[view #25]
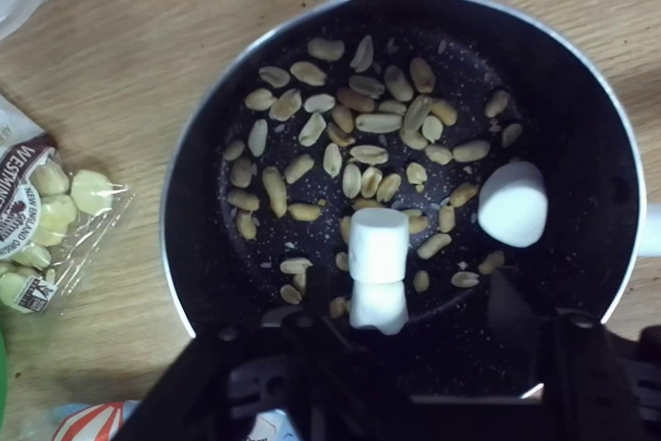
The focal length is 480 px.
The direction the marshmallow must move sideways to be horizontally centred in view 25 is left.
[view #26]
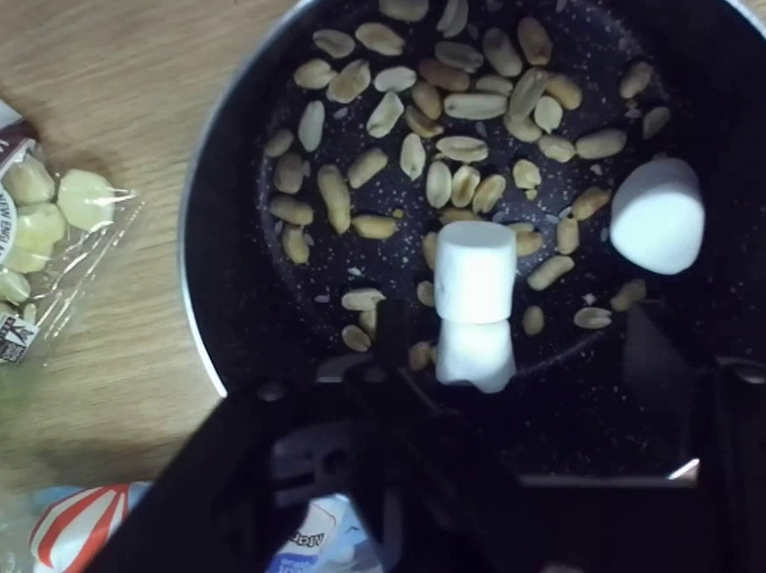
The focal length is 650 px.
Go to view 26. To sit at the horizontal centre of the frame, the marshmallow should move left.
